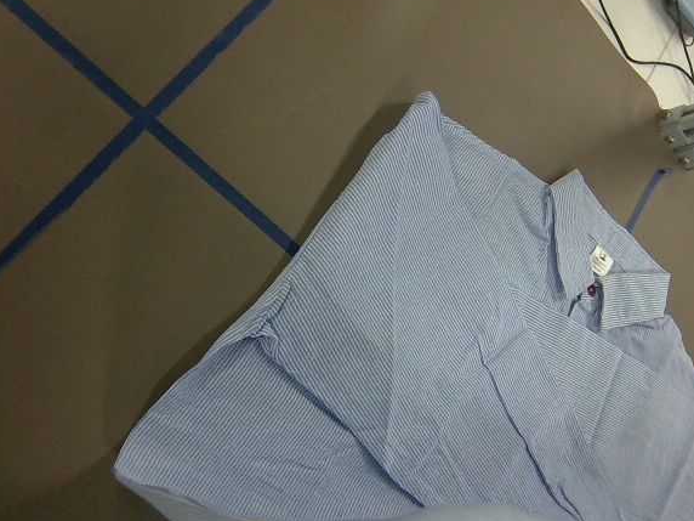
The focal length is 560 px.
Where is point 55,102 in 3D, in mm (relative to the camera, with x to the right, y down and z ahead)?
(-175, -95, 347)

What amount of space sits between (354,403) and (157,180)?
20.7 centimetres

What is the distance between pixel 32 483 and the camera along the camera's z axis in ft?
1.059

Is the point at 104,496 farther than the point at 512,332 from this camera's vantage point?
No

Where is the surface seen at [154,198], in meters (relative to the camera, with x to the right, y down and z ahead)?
(-0.123, -0.040, 0.367)

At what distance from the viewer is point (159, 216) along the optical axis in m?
0.367

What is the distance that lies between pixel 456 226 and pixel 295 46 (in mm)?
190

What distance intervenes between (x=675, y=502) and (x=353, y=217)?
45.3cm

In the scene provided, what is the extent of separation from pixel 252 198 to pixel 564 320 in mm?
311

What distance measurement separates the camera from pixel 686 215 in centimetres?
62.2

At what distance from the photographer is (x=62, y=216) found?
0.342m

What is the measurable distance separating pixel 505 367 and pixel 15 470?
0.363 meters

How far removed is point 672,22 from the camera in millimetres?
814

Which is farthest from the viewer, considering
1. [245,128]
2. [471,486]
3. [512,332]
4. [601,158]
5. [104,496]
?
[601,158]

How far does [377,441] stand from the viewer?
419 millimetres

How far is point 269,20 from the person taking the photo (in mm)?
415

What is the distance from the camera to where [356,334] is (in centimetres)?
41.4

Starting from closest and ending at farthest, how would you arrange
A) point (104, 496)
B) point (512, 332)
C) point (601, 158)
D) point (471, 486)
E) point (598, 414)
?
point (104, 496), point (471, 486), point (512, 332), point (598, 414), point (601, 158)

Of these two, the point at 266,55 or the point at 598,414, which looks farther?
the point at 598,414

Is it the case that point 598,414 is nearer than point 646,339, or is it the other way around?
point 598,414

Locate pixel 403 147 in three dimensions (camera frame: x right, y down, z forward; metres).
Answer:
(0.045, -0.090, 0.453)

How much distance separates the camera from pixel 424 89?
47.3 centimetres

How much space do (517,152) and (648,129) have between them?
0.636 ft
